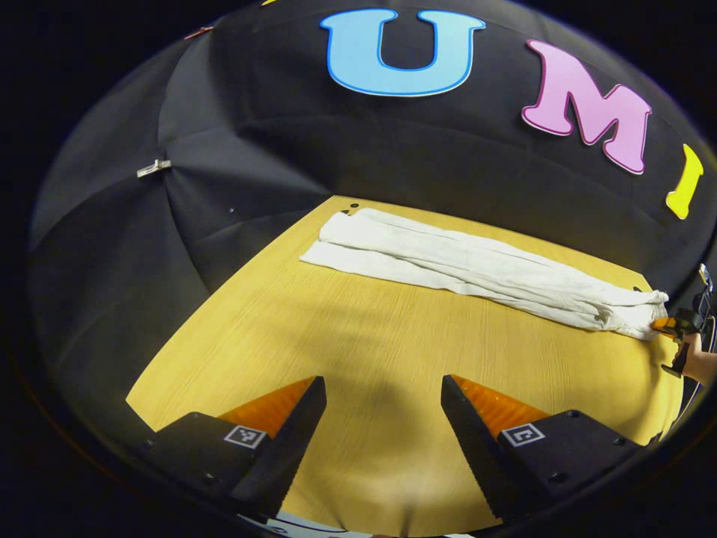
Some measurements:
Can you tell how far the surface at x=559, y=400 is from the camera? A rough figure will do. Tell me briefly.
Maybe 19 cm.
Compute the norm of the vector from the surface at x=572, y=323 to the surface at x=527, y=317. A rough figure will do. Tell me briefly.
10 cm or so.
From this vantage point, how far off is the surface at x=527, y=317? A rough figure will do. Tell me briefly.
Around 32 cm.
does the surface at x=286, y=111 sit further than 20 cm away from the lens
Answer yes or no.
Yes
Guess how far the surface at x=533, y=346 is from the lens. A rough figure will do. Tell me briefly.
That's 27 cm.
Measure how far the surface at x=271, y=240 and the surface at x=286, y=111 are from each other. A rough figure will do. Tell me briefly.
I'd say 42 cm.
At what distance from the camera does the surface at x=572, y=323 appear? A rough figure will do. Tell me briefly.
Approximately 29 cm.
